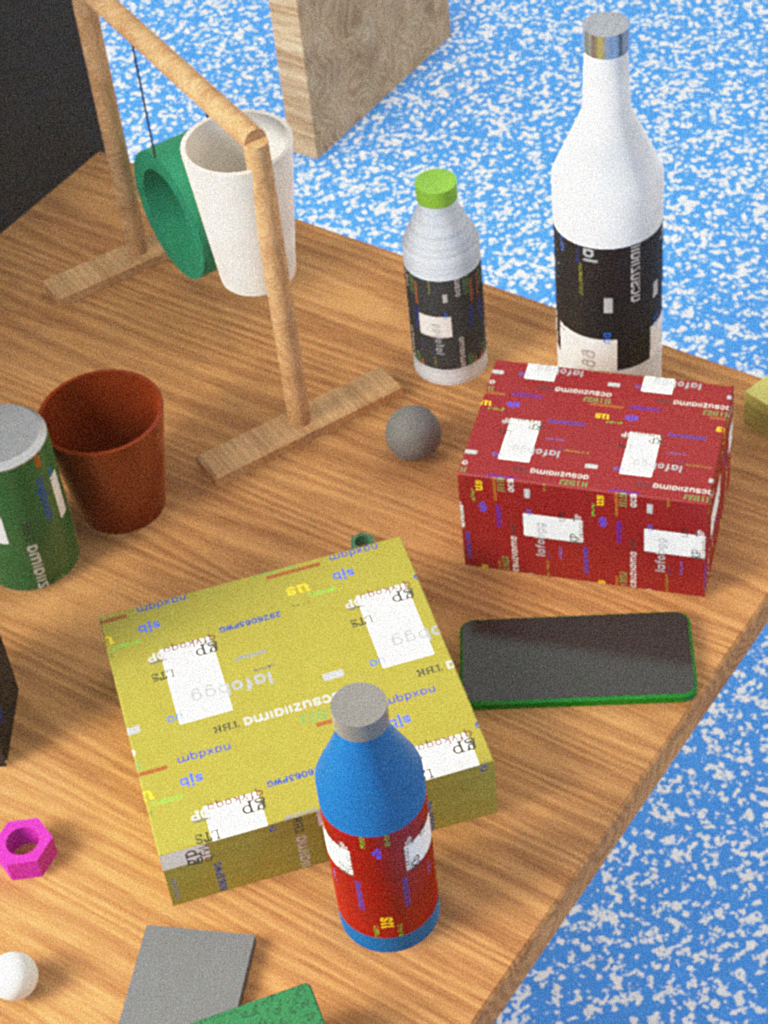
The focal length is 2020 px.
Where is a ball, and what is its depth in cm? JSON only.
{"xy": [413, 433], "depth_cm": 142.5}
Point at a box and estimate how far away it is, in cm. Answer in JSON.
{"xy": [265, 712], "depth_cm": 123.4}
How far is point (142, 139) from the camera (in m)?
3.223
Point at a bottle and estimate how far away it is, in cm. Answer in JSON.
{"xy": [377, 825], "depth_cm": 108.0}
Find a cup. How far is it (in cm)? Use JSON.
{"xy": [237, 197], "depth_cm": 132.8}
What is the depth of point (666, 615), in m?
1.319
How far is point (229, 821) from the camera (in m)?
1.179
